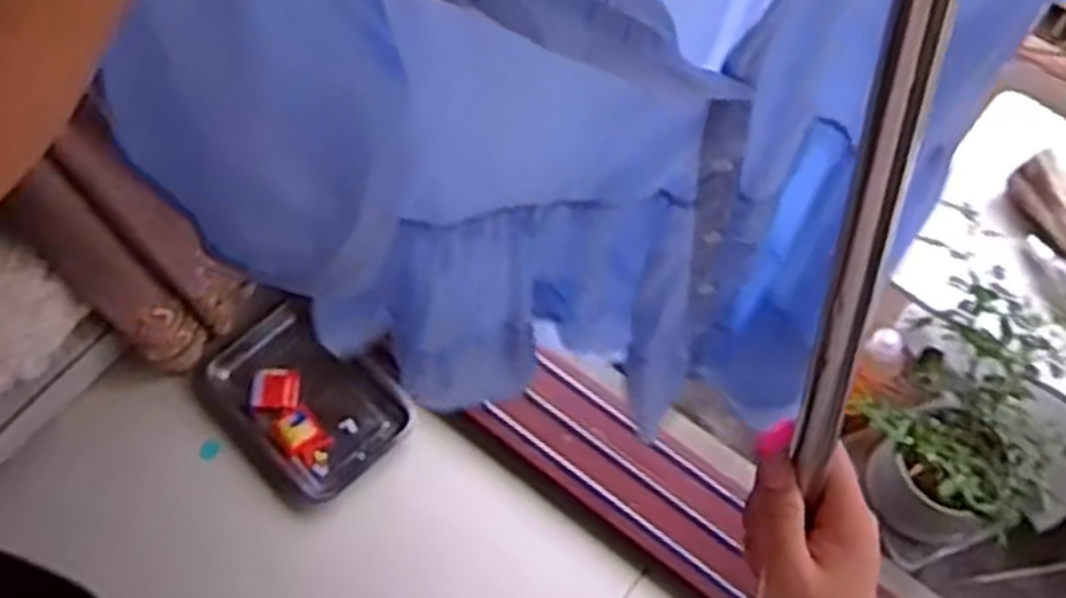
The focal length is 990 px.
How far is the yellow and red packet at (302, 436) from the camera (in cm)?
145.6
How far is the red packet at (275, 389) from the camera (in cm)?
148.3
